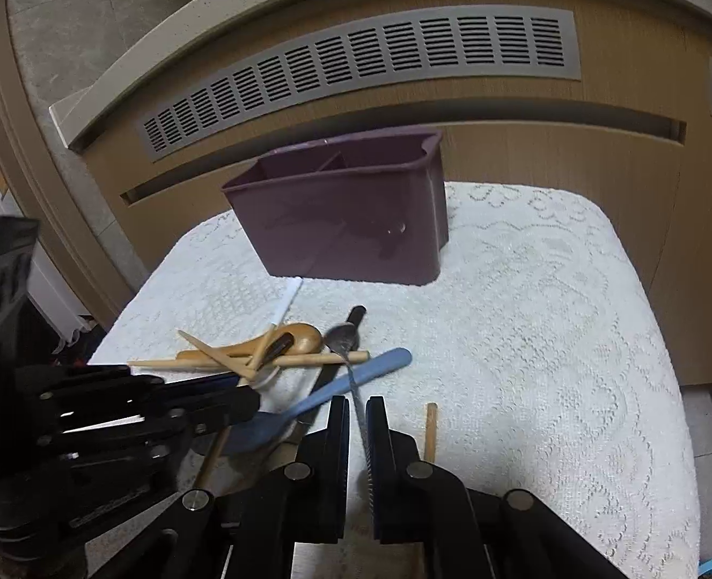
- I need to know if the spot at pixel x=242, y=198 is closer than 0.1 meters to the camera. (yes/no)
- no
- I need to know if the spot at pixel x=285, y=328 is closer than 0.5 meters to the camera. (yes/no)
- yes
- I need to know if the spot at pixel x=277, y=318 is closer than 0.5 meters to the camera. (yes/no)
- yes
